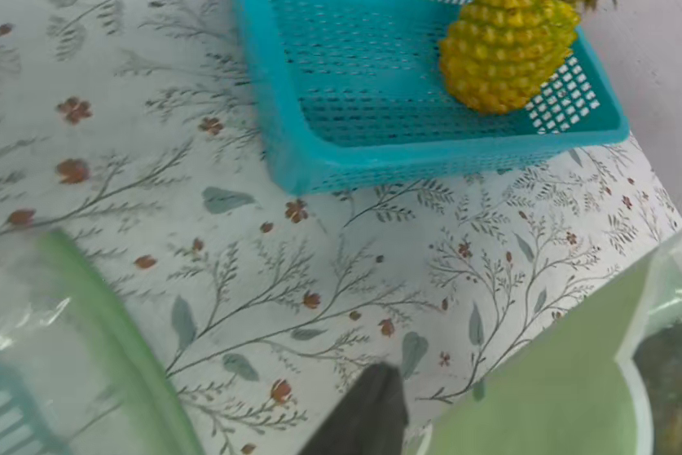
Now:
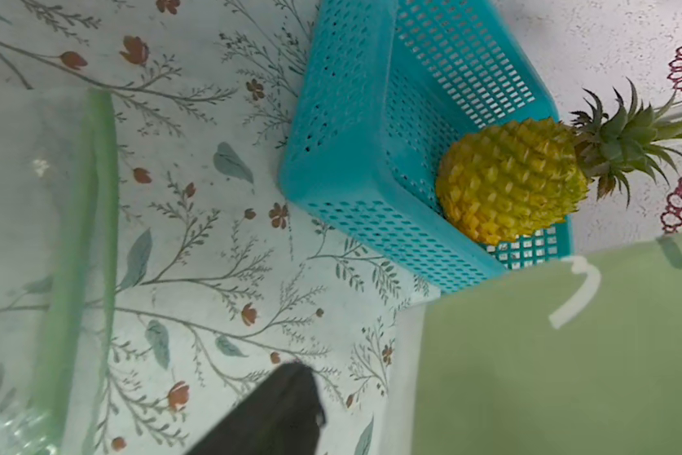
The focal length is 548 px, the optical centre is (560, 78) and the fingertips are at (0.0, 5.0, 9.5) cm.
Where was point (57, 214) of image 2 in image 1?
[85, 338]
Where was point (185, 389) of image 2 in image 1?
[284, 383]
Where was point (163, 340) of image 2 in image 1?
[243, 363]
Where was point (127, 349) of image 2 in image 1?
[215, 387]
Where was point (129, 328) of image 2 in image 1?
[207, 372]
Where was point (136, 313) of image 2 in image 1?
[207, 359]
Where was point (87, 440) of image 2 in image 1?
out of view
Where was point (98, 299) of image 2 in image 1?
[158, 380]
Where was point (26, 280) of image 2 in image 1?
[93, 394]
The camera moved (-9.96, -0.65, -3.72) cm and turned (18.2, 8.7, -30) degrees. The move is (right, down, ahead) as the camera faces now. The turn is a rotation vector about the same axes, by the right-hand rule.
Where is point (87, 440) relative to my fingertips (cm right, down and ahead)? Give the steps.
In image 1: out of view, so can't triangulate
Depth ≈ 22.7 cm
Right of the camera ≈ -19.6 cm
Down from the camera ≈ 14.1 cm
Offset = (right, down, depth) − fingertips = (-19.6, 14.1, 22.7) − (0.0, 5.0, 9.5) = (-19.6, 9.1, 13.2) cm
Between the fingers? no
